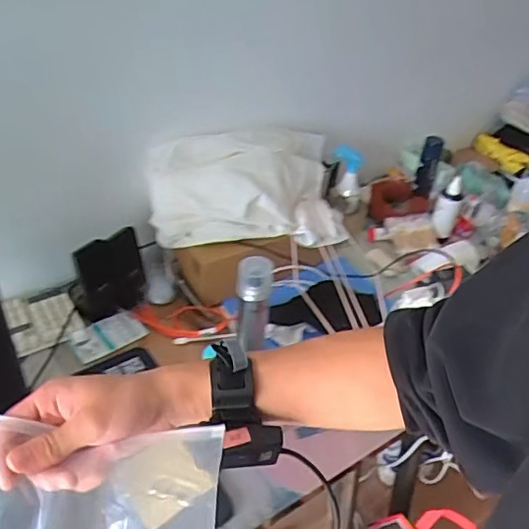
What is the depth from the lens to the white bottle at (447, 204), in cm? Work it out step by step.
Edges: (459, 174), (437, 238)
Actual span across the view ≈ 16.0 cm
Span in the image = √((459 - 437)² + (238 - 174)²) = 68 px
Focal length ≈ 560 px
Distance = focal length · actual span / span in the image = 560 · 16.0 / 68 = 131.8 cm
